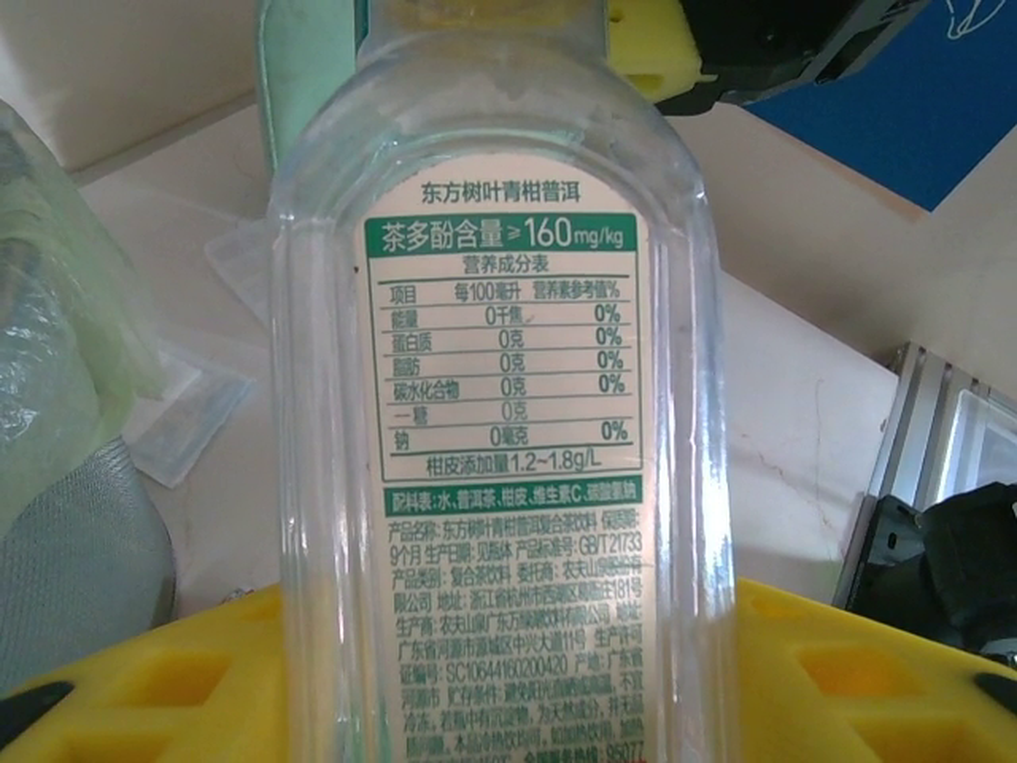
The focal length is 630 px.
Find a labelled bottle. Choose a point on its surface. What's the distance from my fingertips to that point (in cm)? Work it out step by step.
Where the fingertips would meet: pixel (519, 613), depth ≈ 9.4 cm
Labelled bottle: pixel (510, 579), depth ≈ 6.7 cm
Ahead = object depth - fingertip depth = 6.7 - 9.4 = -2.7 cm
Right of the fingertips ≈ -0.1 cm
Down from the fingertips ≈ -1.4 cm
Straight-line distance = √(ahead² + right² + down²) = √((-2.7)² + (-0.1)² + (-1.4)²) = 3.0 cm
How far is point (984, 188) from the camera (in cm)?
53.4
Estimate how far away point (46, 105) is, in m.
0.516
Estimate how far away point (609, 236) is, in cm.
6.9
